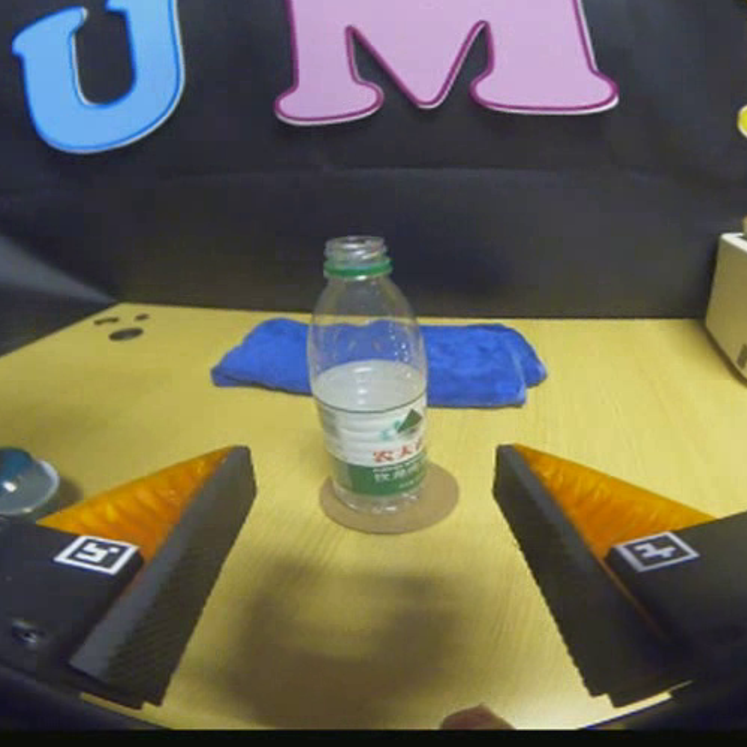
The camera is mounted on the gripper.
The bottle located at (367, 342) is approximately 6 cm in width.
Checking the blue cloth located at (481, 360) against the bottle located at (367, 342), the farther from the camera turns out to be the blue cloth.
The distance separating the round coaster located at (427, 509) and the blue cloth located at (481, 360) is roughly 24 cm.
